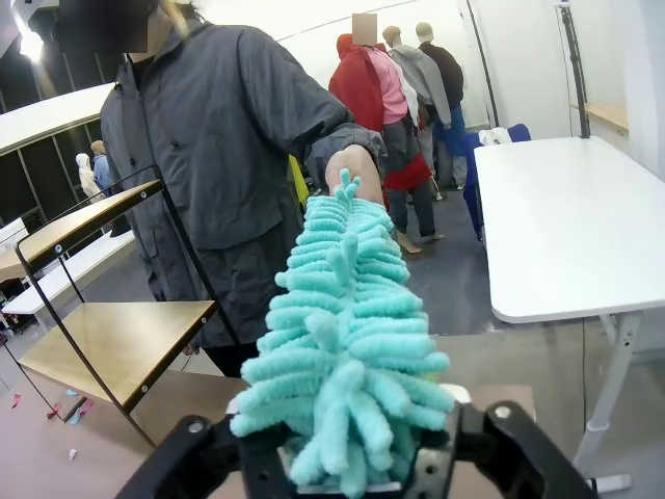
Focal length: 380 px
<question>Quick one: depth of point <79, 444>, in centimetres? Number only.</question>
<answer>50.2</answer>
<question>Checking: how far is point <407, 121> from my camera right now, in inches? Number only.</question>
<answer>85.3</answer>
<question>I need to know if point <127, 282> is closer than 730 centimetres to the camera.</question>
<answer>Yes</answer>
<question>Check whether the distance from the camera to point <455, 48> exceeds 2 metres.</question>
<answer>Yes</answer>
